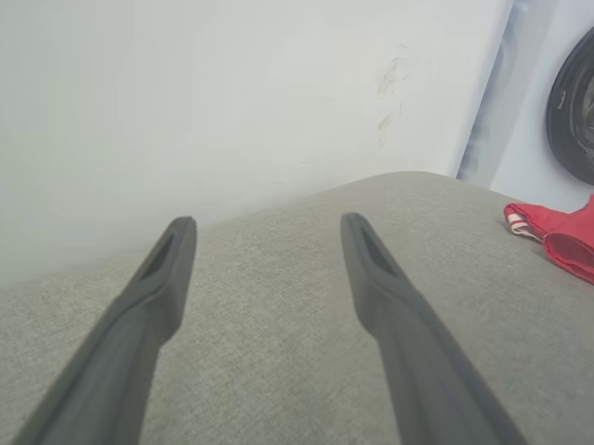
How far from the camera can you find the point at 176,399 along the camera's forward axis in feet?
0.557

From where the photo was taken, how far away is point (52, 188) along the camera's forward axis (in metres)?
0.357

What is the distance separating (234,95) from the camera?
18.33 inches

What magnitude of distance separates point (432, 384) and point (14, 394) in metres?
0.188

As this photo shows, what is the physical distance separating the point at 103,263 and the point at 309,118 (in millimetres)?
401

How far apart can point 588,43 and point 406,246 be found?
939mm

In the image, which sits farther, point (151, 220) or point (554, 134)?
point (554, 134)

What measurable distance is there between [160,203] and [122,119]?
4.44 inches

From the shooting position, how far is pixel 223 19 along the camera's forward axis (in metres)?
0.413

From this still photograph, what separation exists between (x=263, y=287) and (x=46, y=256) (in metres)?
0.273

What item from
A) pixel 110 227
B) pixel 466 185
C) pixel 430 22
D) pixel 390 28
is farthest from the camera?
pixel 430 22

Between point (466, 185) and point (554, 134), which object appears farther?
point (554, 134)

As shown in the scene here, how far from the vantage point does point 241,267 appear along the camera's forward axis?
0.272 metres

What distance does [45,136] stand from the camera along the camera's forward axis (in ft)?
1.093

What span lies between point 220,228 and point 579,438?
0.899 ft

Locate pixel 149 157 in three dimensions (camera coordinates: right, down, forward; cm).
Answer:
(-17.1, -7.6, 41.6)

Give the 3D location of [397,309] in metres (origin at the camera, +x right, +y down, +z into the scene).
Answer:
(0.020, 0.017, 0.075)

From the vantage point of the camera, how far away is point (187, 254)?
9.3 centimetres

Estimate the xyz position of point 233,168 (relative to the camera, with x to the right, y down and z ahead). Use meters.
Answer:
(-0.089, -0.077, 0.511)

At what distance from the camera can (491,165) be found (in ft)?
3.474

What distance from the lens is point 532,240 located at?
0.363 meters

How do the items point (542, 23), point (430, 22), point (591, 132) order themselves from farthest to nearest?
point (591, 132), point (542, 23), point (430, 22)

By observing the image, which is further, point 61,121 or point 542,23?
point 542,23
